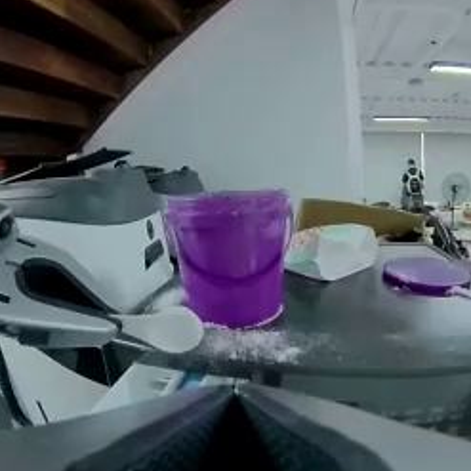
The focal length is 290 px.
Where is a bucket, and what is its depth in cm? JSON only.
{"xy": [229, 256], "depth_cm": 33.0}
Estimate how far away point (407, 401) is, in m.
0.245
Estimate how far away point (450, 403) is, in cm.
23.5
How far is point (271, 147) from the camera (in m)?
1.597
